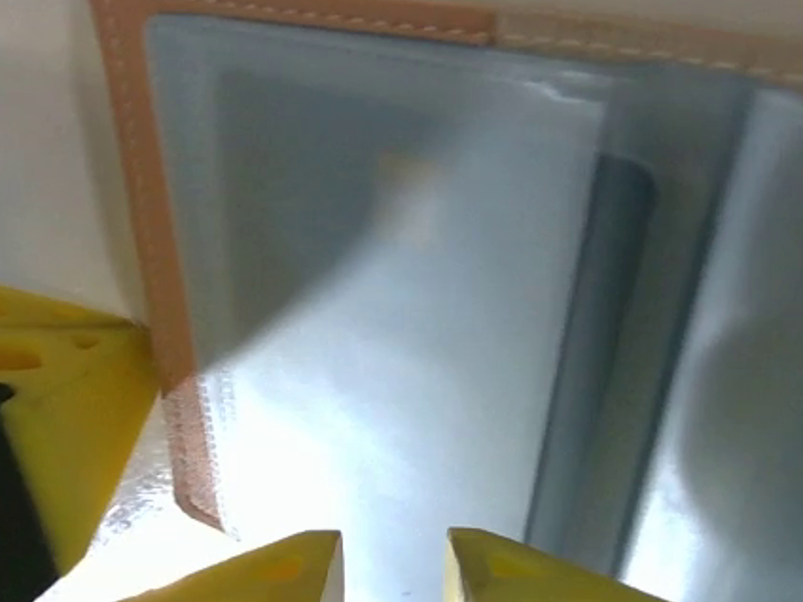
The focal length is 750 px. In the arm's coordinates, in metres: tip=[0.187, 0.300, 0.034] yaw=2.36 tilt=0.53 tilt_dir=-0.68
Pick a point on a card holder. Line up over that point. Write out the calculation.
Card holder: at (351, 226)
Going straight down, the gripper lands at: (442, 501)
Offset right in the image ≈ -0.015 m
Offset up in the image ≈ 0.038 m
Image right, in the arm's axes = (cos(yaw), sin(yaw)) = (cos(2.36), sin(2.36)) = (-0.710, 0.704)
Image up, in the arm's axes = (-sin(yaw), cos(yaw)) = (-0.704, -0.710)
Move = offset right * image right + offset up * image up = -0.015 * (-0.710, 0.704) + 0.038 * (-0.704, -0.710) = (-0.016, -0.038) m
Target = tip + move = (0.187, 0.300) + (-0.016, -0.038) = (0.171, 0.262) m
Length of the move = sqrt((-0.016)^2 + (-0.038)^2) = 0.041 m
Lined up before moving (within 0.02 m)? 0.041 >= 0.02, so no
